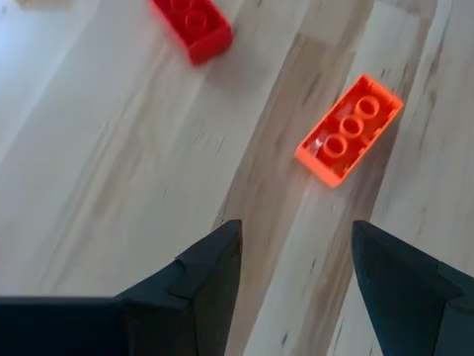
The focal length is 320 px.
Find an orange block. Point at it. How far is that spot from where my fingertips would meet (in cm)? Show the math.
Where the fingertips would meet: at (302, 236), depth ~ 11.0 cm
Orange block: at (333, 148), depth ~ 18.5 cm
Ahead = object depth - fingertip depth = 18.5 - 11.0 = 7.5 cm
Right of the fingertips ~ 2.5 cm
Down from the fingertips ~ -3.8 cm
Distance = sqrt(ahead**2 + right**2 + down**2) = sqrt(7.5**2 + 2.5**2 + (-3.8)**2) = 8.8 cm
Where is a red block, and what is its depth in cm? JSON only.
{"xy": [195, 19], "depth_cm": 19.8}
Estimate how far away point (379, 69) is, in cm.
21.9
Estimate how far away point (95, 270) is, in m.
0.181
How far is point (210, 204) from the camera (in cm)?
19.3
